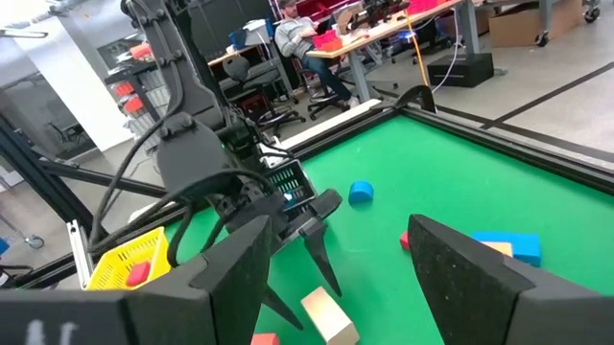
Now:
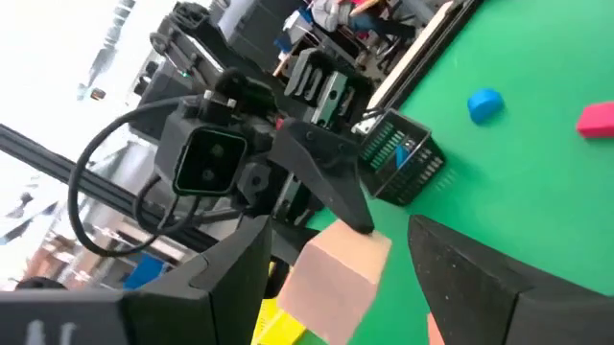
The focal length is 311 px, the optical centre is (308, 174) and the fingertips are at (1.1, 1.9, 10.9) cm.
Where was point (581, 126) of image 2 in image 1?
[403, 237]
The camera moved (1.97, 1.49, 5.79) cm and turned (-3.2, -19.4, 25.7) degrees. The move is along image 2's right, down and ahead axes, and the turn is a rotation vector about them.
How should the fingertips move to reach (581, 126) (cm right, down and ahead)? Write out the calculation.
In image 1: (403, 237)
Lens distortion: small, but the parallax is too slight for a reliable depth
Estimated depth: about 25.2 cm
Right of the camera: about 22.4 cm
Down from the camera: about -4.0 cm
From the fingertips = (right, down, depth) - fingertips = (22.4, -4.0, 25.2) - (1.1, 1.9, 10.9) = (21.3, -5.9, 14.3) cm
Between the fingers? no
